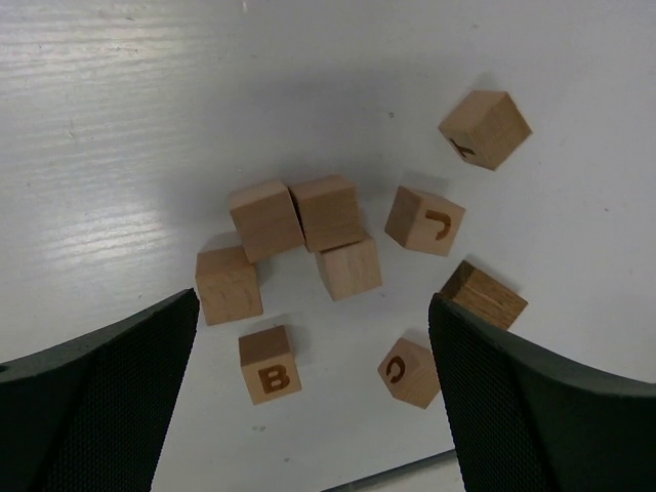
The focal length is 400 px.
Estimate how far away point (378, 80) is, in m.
0.212
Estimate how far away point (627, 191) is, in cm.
28.3
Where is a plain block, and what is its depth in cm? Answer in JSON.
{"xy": [227, 279], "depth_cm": 20.1}
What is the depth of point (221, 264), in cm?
20.7
